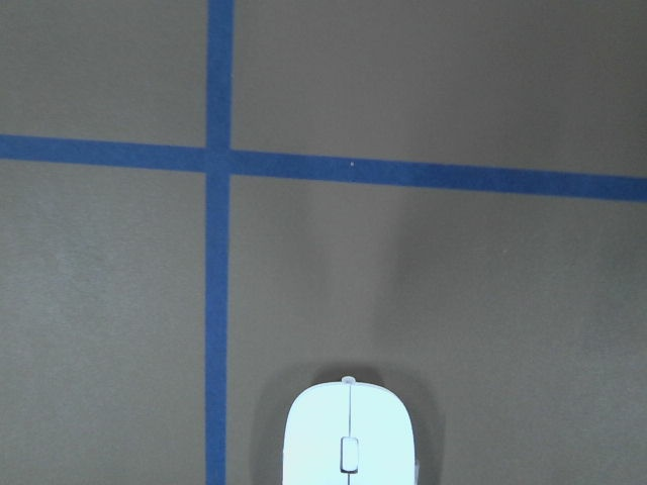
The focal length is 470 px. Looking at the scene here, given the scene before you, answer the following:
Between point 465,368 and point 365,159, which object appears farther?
point 465,368

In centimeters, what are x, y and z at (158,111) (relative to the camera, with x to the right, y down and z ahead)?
(-6.8, -5.5, 19.2)

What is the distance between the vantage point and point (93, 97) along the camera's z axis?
19.2cm

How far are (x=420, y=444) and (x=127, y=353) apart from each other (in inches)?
5.80

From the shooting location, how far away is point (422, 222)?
20.1 centimetres

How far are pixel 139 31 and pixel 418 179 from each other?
0.126 metres

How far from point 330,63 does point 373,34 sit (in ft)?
0.064

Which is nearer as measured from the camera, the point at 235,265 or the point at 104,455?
the point at 235,265

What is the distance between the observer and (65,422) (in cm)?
23.3

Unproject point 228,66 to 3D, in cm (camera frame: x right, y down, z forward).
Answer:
(-3.8, -7.1, 18.7)

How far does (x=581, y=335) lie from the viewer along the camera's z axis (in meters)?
0.212

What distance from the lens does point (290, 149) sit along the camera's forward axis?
0.194 meters

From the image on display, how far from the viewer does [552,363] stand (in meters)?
0.216

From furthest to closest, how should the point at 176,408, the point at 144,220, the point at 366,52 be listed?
the point at 176,408 > the point at 144,220 > the point at 366,52

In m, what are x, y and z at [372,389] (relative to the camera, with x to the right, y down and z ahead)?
(0.021, 0.064, 0.205)

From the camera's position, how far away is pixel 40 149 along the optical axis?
0.650ft

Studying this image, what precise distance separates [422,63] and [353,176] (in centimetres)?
5.1

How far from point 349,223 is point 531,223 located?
7.7 cm

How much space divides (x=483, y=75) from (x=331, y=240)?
0.297 feet

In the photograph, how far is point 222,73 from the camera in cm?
18.7

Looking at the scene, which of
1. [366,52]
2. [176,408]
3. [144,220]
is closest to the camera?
[366,52]

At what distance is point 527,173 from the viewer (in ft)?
0.635

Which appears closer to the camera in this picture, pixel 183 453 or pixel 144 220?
pixel 144 220
